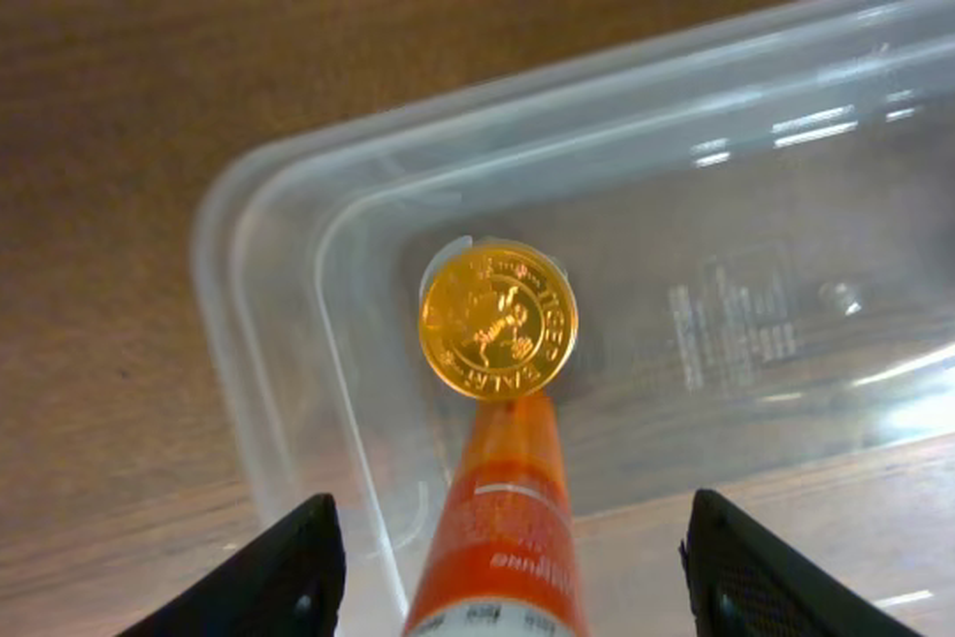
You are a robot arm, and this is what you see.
the gold-lidded jar aperture needed: 38 mm
the container seen at (787, 176) to the gold-lidded jar seen at (496, 303) straight line: 119 mm
